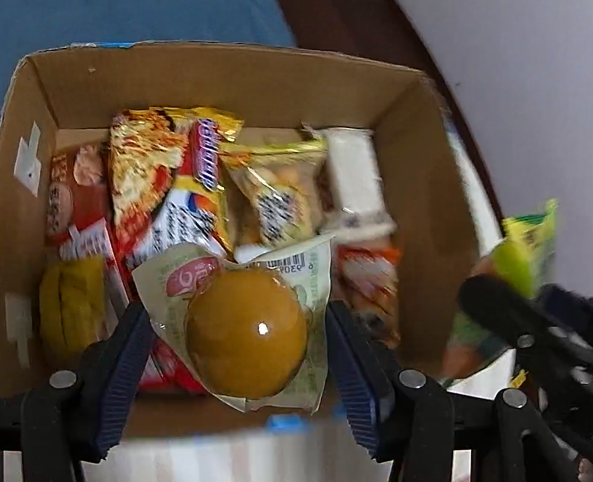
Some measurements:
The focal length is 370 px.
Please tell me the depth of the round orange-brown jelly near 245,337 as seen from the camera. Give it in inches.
3.8 in
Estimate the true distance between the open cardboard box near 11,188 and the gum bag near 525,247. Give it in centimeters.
28.7 cm
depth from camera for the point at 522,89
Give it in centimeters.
131.3 cm
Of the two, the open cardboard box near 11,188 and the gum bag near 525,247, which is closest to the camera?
the gum bag
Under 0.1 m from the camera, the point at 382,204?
no
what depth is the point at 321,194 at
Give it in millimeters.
337 mm
